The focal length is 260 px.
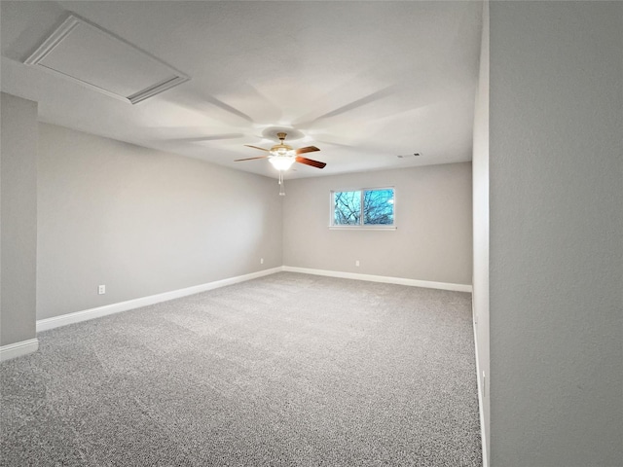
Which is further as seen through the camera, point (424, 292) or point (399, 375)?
point (424, 292)

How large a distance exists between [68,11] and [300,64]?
1301 mm

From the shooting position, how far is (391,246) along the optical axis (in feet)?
18.0

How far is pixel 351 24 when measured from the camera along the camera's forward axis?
1.48m

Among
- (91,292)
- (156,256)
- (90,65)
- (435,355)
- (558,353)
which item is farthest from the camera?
(156,256)

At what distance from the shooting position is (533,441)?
41.1 inches

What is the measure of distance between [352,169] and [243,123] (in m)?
3.04

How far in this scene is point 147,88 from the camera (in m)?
2.19

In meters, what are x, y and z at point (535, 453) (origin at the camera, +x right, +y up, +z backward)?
(0.89, -0.88, -1.04)

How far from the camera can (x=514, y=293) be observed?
106 cm

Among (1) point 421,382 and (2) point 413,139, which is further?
(2) point 413,139

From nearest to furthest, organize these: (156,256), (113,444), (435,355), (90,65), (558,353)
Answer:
1. (558,353)
2. (113,444)
3. (90,65)
4. (435,355)
5. (156,256)

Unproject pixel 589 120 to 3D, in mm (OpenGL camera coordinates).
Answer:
(1028, 420, -970)

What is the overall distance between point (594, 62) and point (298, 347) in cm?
269

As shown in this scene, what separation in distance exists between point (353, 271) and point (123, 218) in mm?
4378

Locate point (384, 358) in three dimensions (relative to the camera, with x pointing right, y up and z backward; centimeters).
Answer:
(67, -115, -242)

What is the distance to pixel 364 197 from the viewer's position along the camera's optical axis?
5887mm

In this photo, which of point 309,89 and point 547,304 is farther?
point 309,89

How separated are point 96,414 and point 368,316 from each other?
2801 mm

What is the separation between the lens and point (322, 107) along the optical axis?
2.50m

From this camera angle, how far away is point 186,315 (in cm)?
352

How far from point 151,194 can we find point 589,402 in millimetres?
4821

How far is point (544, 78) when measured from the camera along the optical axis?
1.01 meters
